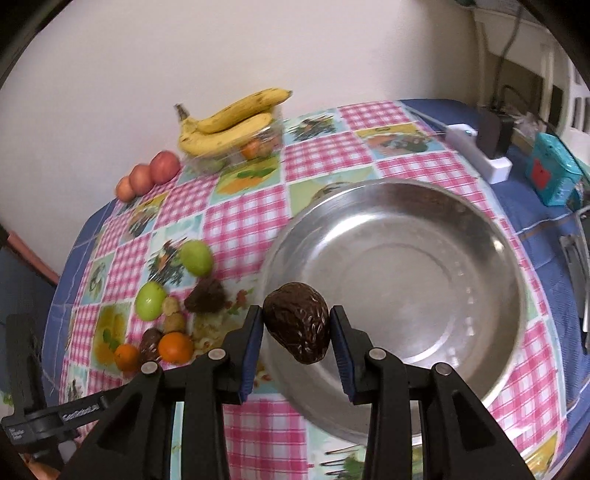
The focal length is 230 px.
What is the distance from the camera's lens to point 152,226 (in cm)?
35.2

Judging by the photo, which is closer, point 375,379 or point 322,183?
point 375,379

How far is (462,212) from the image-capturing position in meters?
0.175

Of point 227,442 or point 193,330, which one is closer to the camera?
point 227,442

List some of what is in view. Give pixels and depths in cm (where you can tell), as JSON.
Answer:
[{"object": "teal box", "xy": [553, 174]}, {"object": "steel bowl", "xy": [405, 207], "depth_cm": 21.4}, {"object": "white power strip", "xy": [479, 154]}]

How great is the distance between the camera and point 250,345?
0.087 meters

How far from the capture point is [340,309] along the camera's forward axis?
0.366 ft

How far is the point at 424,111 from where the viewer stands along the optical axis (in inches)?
13.35

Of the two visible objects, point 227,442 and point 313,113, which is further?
point 313,113

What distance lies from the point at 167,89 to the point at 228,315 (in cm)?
50.2

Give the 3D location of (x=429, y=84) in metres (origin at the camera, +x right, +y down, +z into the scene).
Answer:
(0.313, -0.392, 0.343)

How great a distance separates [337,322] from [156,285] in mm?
228

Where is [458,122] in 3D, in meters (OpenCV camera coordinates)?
(0.322, -0.258, 0.300)

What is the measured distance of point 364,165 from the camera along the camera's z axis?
272mm

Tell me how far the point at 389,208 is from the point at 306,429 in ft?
0.733

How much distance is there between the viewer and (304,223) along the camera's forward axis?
220mm

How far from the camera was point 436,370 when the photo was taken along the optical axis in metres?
0.064

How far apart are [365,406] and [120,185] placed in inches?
26.29
